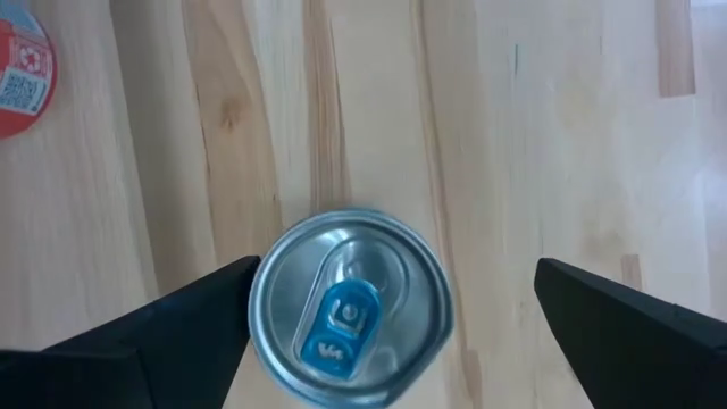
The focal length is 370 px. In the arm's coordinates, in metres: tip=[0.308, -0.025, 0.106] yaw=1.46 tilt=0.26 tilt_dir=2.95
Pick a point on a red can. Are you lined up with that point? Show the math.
Red can: pixel (28, 67)
Going straight down, the gripper lands at: (398, 266)
Offset right in the image ≈ -0.151 m
Offset up in the image ≈ 0.074 m
Image right, in the arm's axes = (cos(yaw), sin(yaw)) = (cos(1.46), sin(1.46)) = (0.111, 0.994)
Image up, in the arm's axes = (-sin(yaw), cos(yaw)) = (-0.994, 0.111)
Move = offset right × image right + offset up × image up = -0.151 × (0.111, 0.994) + 0.074 × (-0.994, 0.111) = (-0.090, -0.142) m
Target = tip + move = (0.308, -0.025) + (-0.090, -0.142) = (0.218, -0.167) m
Distance to move = √((-0.090)² + (-0.142)²) = 0.168 m
Lined up (within 0.02 m)? 0.168 ≥ 0.02, so no
